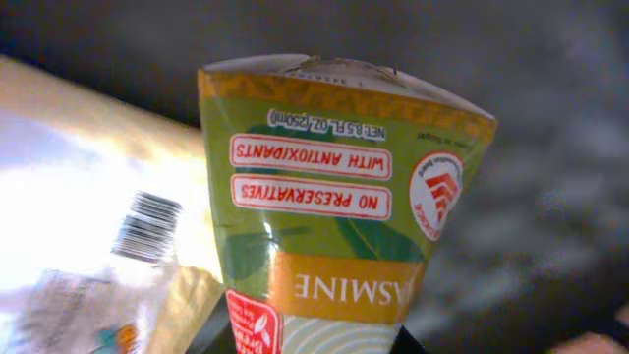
The vector from the green jasmine carton located at (334, 197) to the surface at (170, 173) has a length of 7.6 cm.
The image puts the shiny pouch located at (88, 257) at a depth of 10.8 cm.
Relative to the camera, the green jasmine carton located at (334, 197) sits at a depth of 6.1 cm.
The vector from the surface at (293, 90) to the shiny pouch located at (88, 257) has a length of 9.7 cm.
Of the surface at (173, 127) and the surface at (293, 90), the lower depth value goes to the surface at (293, 90).
The distance from the camera to the surface at (255, 254) is 6.3 cm.
Seen from the camera, the surface at (170, 173) lies at a depth of 11.3 cm.
The surface at (284, 202) appears at a camera distance of 6.1 cm.
